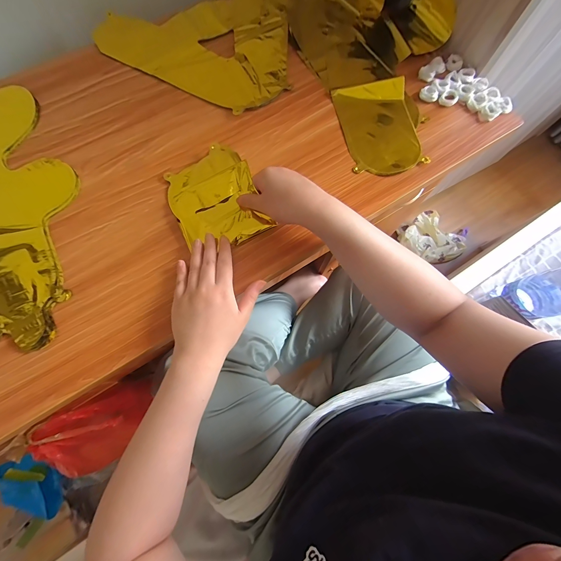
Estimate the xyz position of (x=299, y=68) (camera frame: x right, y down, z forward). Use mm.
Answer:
(35, -378, 471)

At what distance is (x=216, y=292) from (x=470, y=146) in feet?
1.535

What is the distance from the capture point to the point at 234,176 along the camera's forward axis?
384 millimetres

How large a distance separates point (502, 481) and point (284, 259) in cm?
29.8

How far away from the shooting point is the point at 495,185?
1.322 meters

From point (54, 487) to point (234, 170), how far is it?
1082 millimetres

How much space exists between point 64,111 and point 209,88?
9.48 inches

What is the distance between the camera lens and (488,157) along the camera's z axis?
1055 millimetres

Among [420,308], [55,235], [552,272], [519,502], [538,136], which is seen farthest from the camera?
[538,136]

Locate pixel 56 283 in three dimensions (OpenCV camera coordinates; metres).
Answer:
(-0.299, 0.004, 0.352)

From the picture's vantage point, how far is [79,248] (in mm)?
371

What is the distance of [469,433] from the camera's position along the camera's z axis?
8.83 inches

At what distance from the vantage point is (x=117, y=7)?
60.3cm

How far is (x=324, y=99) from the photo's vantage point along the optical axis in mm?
456

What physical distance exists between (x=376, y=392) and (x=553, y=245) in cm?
71.7

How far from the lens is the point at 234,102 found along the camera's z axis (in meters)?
0.442

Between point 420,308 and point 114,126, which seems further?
point 114,126

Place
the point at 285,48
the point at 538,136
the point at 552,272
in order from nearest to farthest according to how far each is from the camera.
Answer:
the point at 285,48
the point at 552,272
the point at 538,136

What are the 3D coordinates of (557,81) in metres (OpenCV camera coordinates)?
(0.806, -0.580, 0.768)

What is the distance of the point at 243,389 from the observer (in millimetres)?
474

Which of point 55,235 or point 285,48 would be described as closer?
point 55,235

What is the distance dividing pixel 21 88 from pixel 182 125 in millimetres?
272

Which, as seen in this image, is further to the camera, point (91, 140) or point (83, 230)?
point (91, 140)
